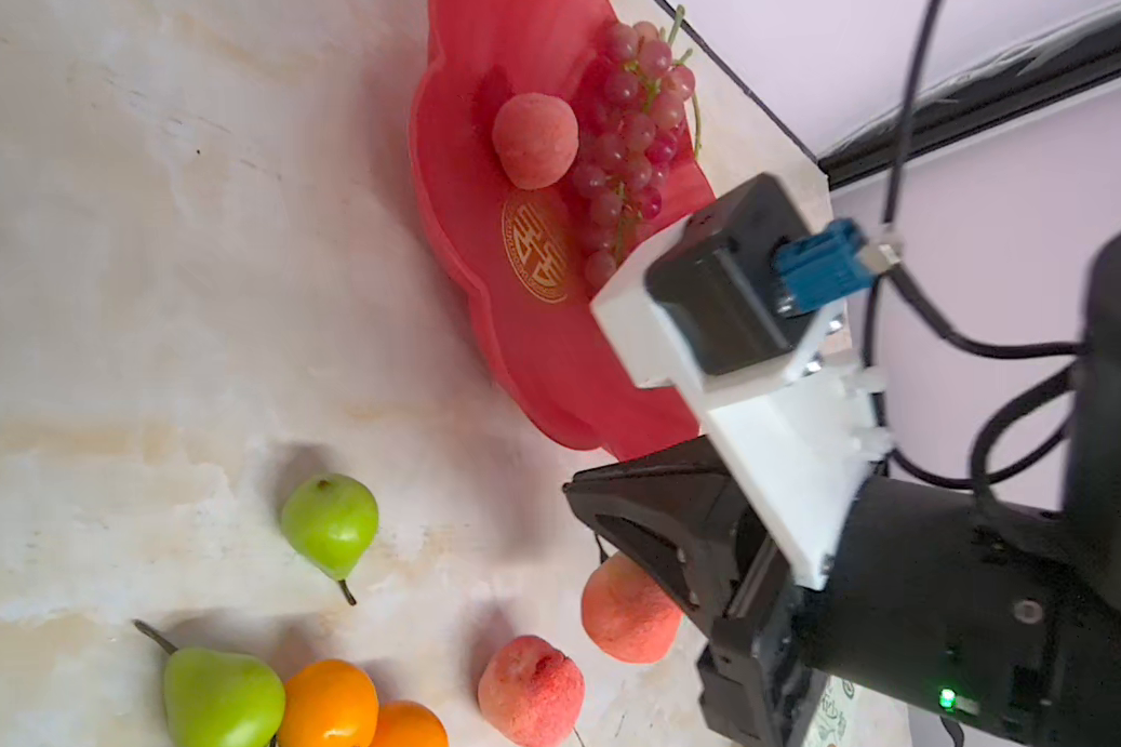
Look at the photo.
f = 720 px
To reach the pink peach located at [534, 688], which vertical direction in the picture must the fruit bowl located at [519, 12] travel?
Down.

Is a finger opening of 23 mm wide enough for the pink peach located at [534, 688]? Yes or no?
No.

